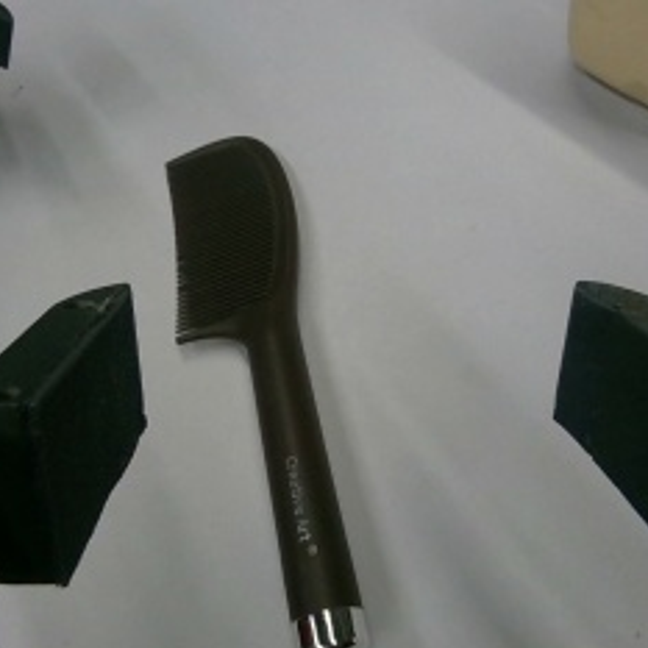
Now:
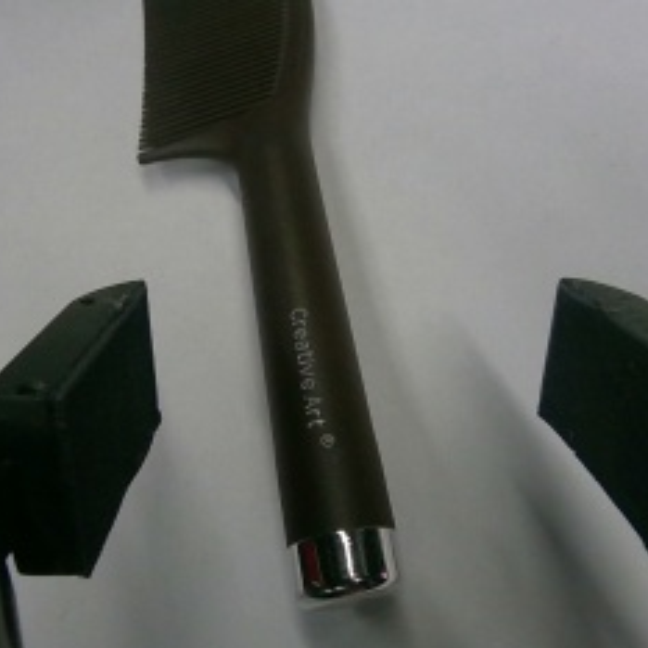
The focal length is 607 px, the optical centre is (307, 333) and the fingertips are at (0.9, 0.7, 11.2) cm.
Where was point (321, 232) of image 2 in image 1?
[307, 396]
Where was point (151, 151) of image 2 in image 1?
[184, 334]
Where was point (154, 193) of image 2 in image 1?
[189, 362]
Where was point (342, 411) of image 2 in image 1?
[323, 528]
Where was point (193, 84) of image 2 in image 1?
[212, 281]
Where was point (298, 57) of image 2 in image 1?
[287, 255]
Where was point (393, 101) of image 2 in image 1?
[359, 282]
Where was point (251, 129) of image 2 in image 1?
[255, 316]
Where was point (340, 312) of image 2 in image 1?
[322, 458]
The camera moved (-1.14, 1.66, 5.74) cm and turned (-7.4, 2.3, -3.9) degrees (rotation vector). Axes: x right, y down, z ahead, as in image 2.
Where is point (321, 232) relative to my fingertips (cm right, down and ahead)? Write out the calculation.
In image 1: (307, 396)
Lens distortion: small
Without the rotation = (307, 396) rotated by (7.4, -2.3, 3.9) degrees = (281, 316)
Shift in y = 316 - 232 = 84 px
Pixels from centre = 316 - 333 = -17 px
Depth = (focal length * move down - pixels from centre * move ahead) / shift = (607 * 1.66 - (-17) * 5.74) / 84 = (1007.62 - (-97.58)) / 84 = 1105.2 / 84 = 13.2 cm
Right of the camera = (x - centre x) * depth / focal length = (321 - 307) * 13.2 / 607 = 0.3 cm
Down from the camera = (y - centre y) * depth / focal length = (232 - 333) * 13.2 / 607 = -2.2 cm
From the fingertips = (right, down, depth) - fingertips = (0.3, -2.2, 13.2) - (0.9, 0.7, 11.2) = (-0.6, -2.9, 2.0) cm
Between the fingers? no
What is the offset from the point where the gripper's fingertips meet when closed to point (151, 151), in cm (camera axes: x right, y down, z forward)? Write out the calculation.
In image 1: (184, 334)
Lens distortion: small
Without the rotation = (184, 334) rotated by (7.4, -2.3, 3.9) degrees = (160, 245)
Shift in y = 245 - 151 = 94 px
Pixels from centre = 245 - 333 = -88 px
Depth = (focal length * move down - pixels from centre * move ahead) / shift = (607 * 1.66 - (-88) * 5.74) / 94 = (1007.62 - (-505.12)) / 94 = 1512.74 / 94 = 16.1 cm
Right of the camera = (x - centre x) * depth / focal length = (151 - 307) * 16.1 / 607 = -4.1 cm
Down from the camera = (y - centre y) * depth / focal length = (151 - 333) * 16.1 / 607 = -4.8 cm
From the fingertips = (right, down, depth) - fingertips = (-4.1, -4.8, 16.1) - (0.9, 0.7, 11.2) = (-5.0, -5.5, 4.9) cm
Between the fingers? no
